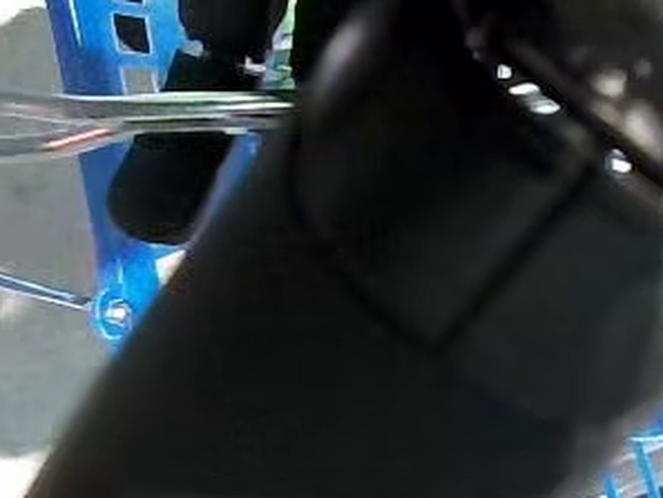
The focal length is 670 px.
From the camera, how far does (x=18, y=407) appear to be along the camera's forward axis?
616mm

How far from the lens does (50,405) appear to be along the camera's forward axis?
24.46 inches

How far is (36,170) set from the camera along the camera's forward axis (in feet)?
1.837

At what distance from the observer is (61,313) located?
60.4 centimetres

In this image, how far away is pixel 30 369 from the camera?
609 millimetres

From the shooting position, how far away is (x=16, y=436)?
2.046 feet
